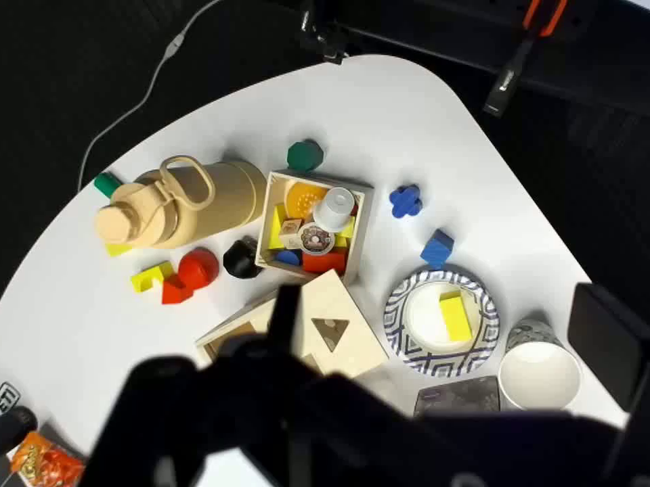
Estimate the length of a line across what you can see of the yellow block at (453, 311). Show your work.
Actual size ≈ 6.9 cm
Endpoints: (448, 292), (461, 342)
Apparent size = √((461 - 448)² + (342 - 292)²) = 52 px
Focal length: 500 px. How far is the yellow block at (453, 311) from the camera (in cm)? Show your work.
Depth = focal length × actual size / apparent size = 500 × 6.9 / 52 = 66.3 cm
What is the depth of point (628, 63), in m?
0.45
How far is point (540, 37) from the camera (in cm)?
45.8
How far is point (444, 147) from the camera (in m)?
0.65
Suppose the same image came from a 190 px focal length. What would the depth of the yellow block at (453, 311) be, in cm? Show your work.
Depth = focal length × actual size / apparent size = 190 × 6.9 / 52 = 25.2 cm
